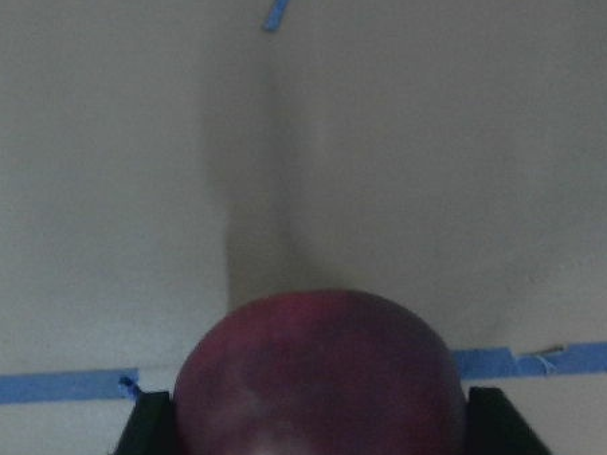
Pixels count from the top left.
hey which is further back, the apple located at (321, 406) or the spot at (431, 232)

The spot at (431, 232).

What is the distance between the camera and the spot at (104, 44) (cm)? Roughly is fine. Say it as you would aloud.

Sixteen centimetres.

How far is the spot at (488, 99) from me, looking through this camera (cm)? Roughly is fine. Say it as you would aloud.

Seventeen centimetres.

